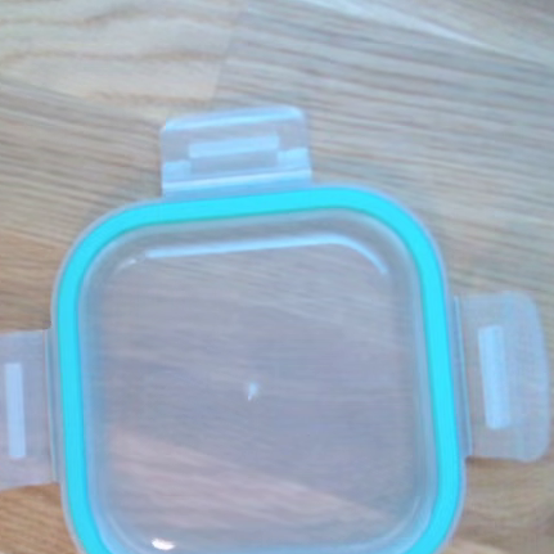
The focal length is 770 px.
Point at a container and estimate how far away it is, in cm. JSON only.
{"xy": [259, 391], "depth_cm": 25.4}
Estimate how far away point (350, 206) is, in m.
0.247
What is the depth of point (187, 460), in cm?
25.5
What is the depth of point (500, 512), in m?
0.249
